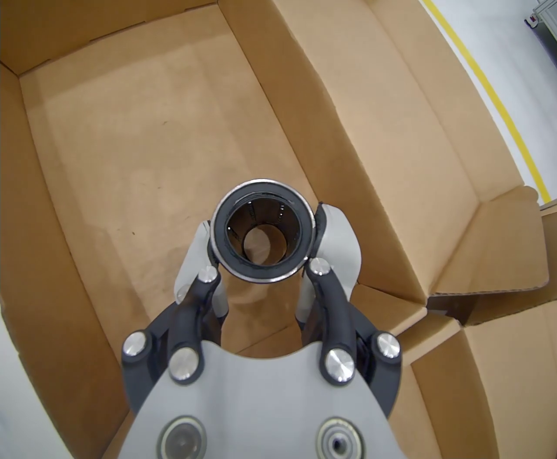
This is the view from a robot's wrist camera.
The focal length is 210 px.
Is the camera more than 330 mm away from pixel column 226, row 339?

nope

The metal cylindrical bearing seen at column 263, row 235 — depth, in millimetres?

176 mm.

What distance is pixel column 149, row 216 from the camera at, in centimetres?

About 16.8 cm.

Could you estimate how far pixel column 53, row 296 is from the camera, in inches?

Pixel column 53, row 296 sits about 5.0 in away.

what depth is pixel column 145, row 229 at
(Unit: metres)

0.167 m from the camera.

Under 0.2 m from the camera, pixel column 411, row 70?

nope

